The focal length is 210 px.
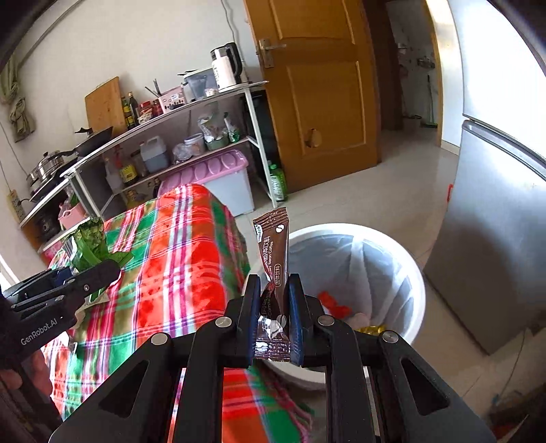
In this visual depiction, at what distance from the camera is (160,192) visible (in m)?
1.034

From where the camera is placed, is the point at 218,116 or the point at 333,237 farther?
the point at 218,116

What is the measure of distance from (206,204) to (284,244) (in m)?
0.329

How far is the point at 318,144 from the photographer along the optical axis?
3.955 ft

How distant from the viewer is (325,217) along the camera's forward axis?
1101 mm

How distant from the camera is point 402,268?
0.251m

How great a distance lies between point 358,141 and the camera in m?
1.271

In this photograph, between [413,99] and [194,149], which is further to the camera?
[413,99]

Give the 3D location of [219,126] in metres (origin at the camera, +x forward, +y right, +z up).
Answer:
(1.132, -0.309, 0.617)

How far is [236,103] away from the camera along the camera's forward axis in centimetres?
118.9

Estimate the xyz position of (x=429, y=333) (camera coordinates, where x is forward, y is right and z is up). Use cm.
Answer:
(49.8, 54.0, -35.5)

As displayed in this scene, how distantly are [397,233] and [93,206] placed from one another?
159.6cm

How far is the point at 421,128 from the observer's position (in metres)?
2.163

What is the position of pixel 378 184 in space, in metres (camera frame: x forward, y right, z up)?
(1.240, 0.711, 0.296)

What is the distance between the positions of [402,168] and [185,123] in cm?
161.0

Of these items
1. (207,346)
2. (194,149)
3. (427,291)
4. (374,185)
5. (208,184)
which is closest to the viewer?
(207,346)

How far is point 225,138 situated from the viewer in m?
1.174

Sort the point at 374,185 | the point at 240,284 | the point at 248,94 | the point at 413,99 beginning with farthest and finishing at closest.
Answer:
the point at 413,99 > the point at 374,185 > the point at 248,94 > the point at 240,284

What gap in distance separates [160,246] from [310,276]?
26.3cm

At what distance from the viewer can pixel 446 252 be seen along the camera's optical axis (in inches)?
20.12

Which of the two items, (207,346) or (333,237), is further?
(333,237)

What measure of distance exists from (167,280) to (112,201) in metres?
1.244

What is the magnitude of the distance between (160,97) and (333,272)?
1.150 meters
